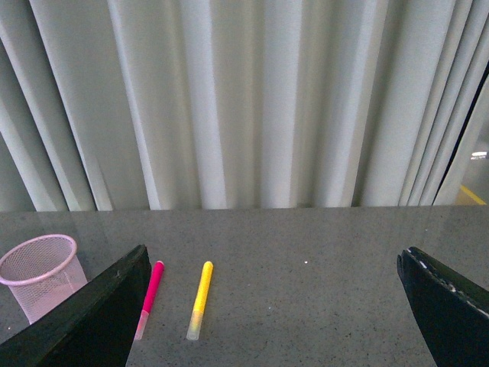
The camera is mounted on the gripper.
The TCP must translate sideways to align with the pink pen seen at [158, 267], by 5.9 in to the left.
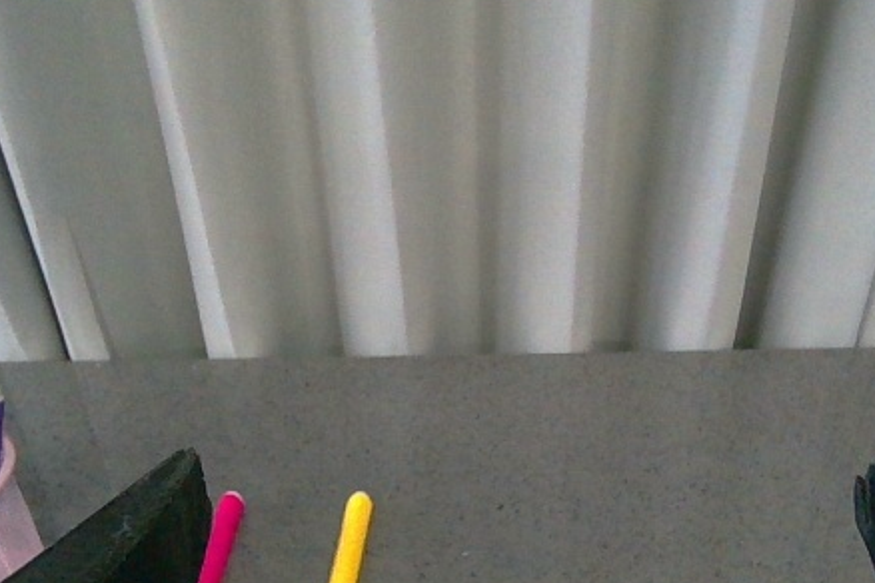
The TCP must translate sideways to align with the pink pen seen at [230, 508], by 5.9 in to the left.
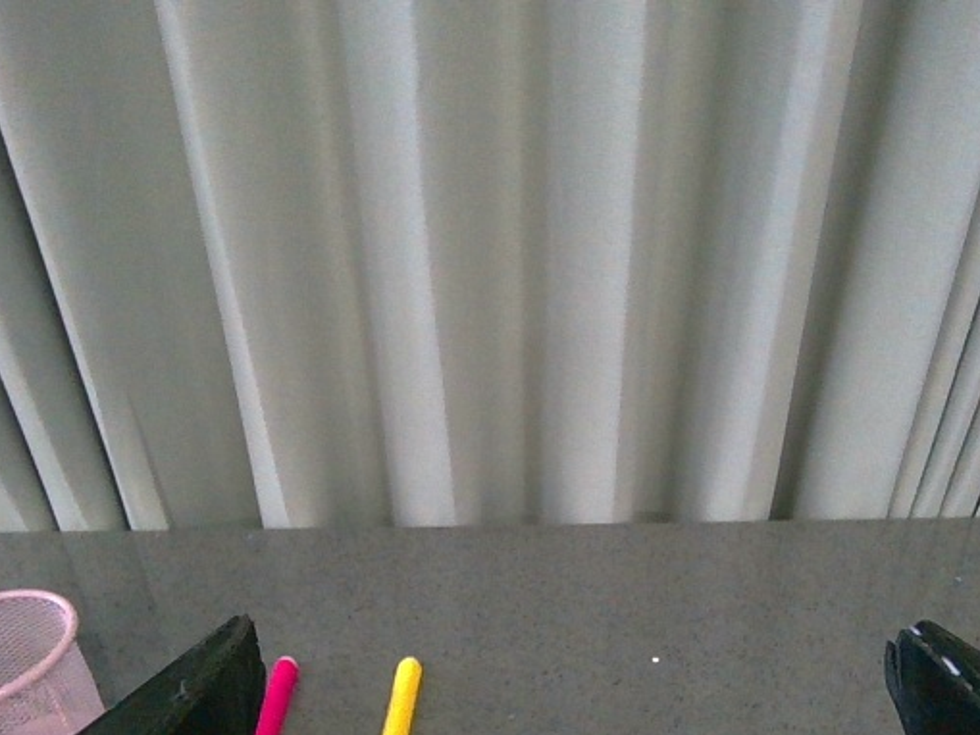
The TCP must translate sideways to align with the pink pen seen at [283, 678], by 5.9 in to the left.
